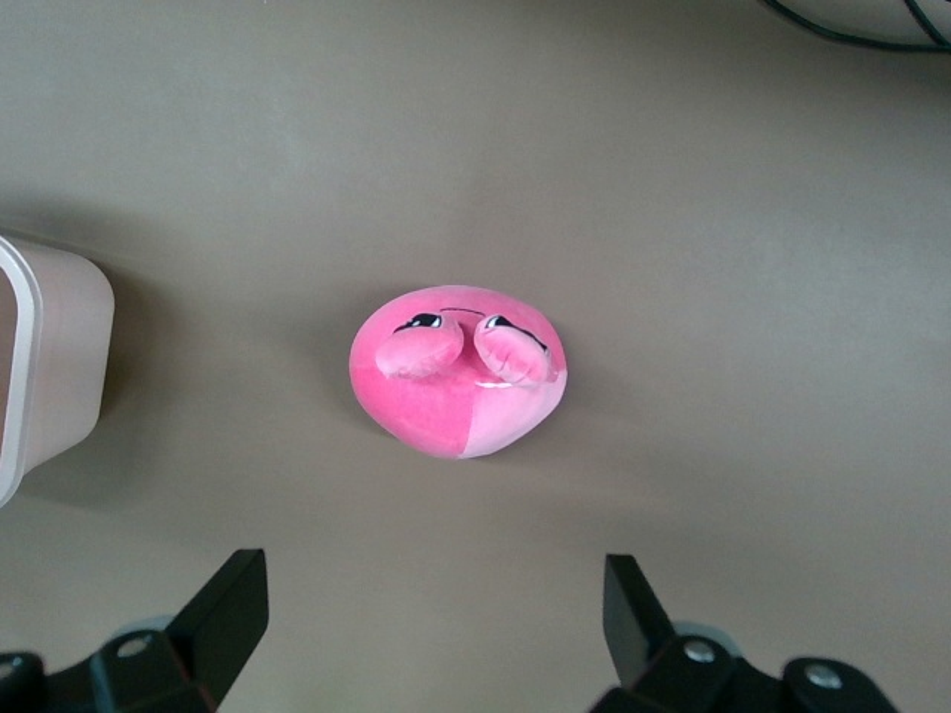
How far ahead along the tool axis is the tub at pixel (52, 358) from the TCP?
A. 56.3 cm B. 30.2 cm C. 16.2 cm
B.
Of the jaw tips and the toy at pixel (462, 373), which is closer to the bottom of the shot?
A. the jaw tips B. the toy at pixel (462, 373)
A.
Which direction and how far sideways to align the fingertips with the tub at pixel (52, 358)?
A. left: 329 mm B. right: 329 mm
A.
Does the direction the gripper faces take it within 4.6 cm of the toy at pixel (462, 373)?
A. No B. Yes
B.
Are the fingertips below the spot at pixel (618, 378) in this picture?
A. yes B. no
A.
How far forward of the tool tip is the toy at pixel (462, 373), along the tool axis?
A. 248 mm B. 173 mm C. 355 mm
A.
